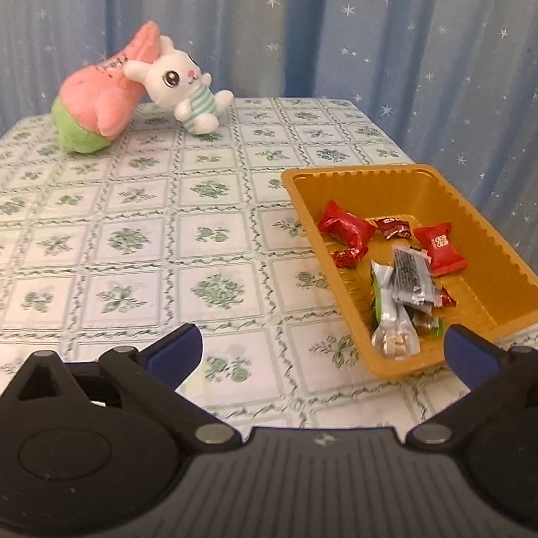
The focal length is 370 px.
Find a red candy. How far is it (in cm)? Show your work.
Location: (445, 260)
Edge pixels: (431, 226), (451, 272)
Apparent size = sqrt((451 - 431)**2 + (272 - 226)**2) = 50 px
Actual size ~ 5.9 cm
Distance = focal length * actual size / apparent size = 370 * 5.9 / 50 = 43.7 cm
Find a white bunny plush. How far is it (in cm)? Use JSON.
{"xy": [175, 83], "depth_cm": 51.9}
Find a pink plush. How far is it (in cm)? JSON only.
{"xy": [95, 96], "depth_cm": 45.4}
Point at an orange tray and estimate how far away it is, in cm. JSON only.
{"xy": [500, 296], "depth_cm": 36.6}
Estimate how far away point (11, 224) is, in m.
0.364
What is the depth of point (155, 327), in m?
0.310
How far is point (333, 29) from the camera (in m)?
0.771
